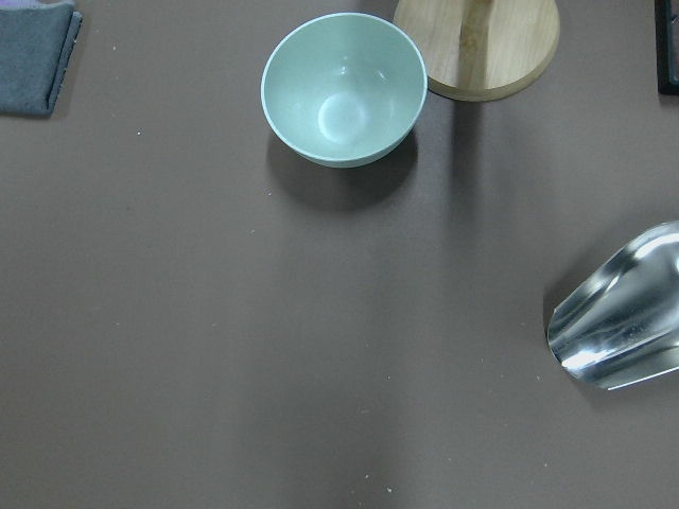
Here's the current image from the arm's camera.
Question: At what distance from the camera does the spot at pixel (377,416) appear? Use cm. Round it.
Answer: That's 38 centimeters.

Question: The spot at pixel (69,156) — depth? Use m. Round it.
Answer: Its depth is about 0.47 meters.

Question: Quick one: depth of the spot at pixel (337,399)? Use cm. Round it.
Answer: 39 centimeters.

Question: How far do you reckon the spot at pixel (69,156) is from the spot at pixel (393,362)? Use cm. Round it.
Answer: I'd say 36 centimeters.

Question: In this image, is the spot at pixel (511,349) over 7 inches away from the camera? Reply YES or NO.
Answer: YES

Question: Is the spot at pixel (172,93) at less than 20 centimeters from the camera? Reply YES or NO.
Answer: NO

